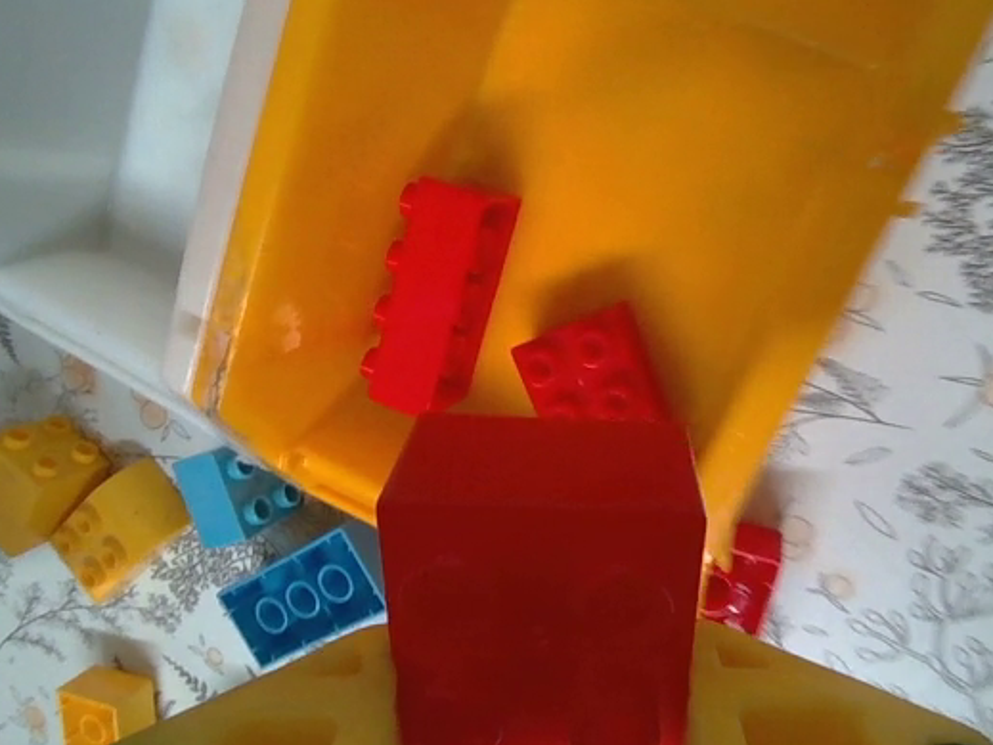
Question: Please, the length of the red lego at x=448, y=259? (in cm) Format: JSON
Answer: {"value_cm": 6.3}

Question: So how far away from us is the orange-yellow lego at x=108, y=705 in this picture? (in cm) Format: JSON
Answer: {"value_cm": 29.6}

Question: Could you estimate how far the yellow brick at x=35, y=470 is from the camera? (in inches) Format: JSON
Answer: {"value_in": 10.8}

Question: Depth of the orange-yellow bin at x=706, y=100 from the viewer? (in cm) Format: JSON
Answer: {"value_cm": 19.7}

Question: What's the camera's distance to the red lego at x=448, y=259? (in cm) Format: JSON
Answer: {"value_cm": 19.5}

